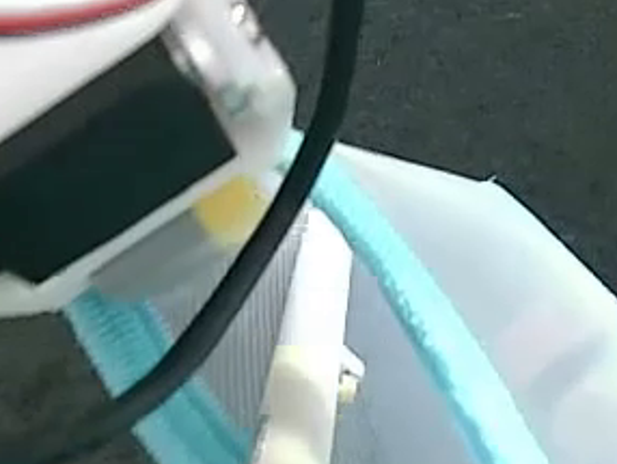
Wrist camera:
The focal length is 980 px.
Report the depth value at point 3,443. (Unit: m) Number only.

0.263

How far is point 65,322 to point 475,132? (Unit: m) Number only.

0.158

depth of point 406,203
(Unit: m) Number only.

0.333

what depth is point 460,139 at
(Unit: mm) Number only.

349

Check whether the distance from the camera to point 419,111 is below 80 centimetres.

Yes

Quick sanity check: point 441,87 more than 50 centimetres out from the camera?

No

